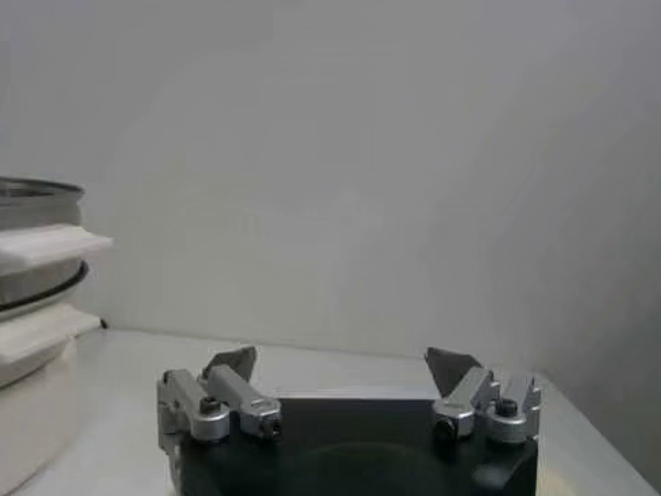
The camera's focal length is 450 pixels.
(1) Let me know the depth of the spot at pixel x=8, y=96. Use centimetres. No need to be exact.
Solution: Somewhere near 61 centimetres.
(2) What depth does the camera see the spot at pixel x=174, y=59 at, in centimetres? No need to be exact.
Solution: I'd estimate 59 centimetres.
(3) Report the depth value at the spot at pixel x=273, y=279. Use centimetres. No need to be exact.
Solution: About 63 centimetres.
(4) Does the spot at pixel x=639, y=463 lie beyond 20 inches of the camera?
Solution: Yes
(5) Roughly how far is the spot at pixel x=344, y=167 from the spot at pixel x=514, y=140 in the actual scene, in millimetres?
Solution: roughly 211 millimetres
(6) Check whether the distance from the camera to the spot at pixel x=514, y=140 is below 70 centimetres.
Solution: Yes
